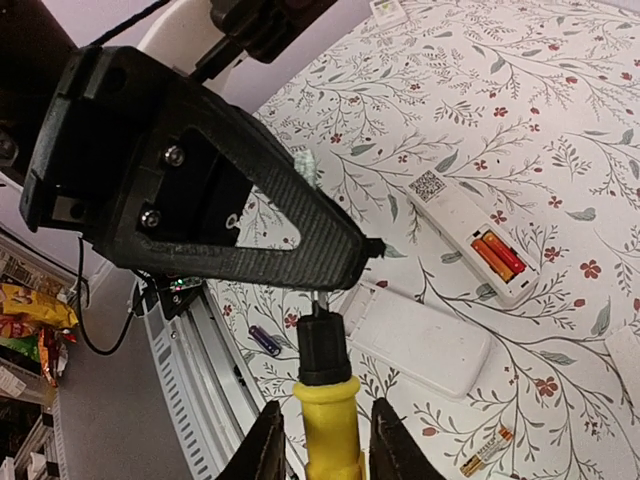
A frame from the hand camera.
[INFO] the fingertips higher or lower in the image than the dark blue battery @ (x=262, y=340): Lower.
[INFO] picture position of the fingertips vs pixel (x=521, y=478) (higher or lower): Higher.
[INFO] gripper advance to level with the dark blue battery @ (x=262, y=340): 18.4 cm.
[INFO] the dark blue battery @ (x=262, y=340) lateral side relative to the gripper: Left.
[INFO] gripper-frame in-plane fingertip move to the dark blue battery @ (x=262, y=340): 5.8 cm left; 13.7 cm down.
